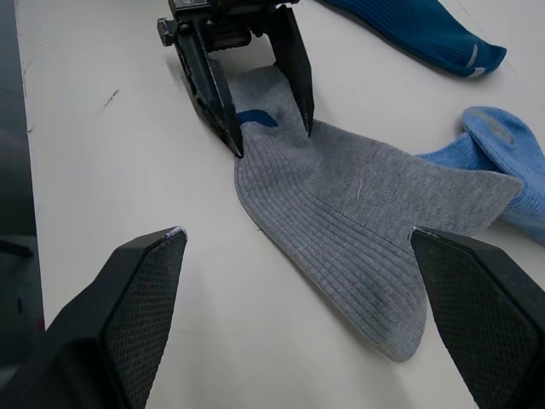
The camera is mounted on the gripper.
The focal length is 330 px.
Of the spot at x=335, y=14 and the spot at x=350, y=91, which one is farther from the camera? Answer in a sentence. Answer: From the camera's viewpoint, the farther of the spot at x=350, y=91 and the spot at x=335, y=14 is the spot at x=335, y=14.
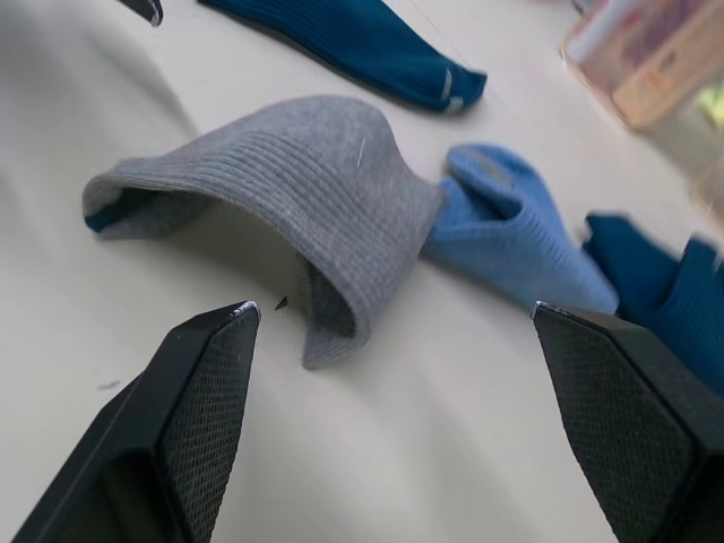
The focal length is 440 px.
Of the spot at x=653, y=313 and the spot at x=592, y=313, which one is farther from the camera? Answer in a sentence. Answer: From the camera's viewpoint, the farther of the spot at x=592, y=313 and the spot at x=653, y=313 is the spot at x=653, y=313.
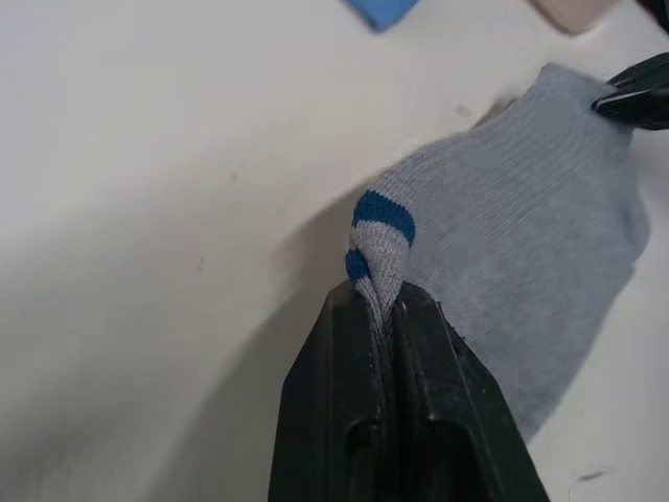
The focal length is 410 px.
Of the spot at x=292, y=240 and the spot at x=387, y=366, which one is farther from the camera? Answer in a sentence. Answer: From the camera's viewpoint, the farther of the spot at x=387, y=366 and the spot at x=292, y=240 is the spot at x=292, y=240.
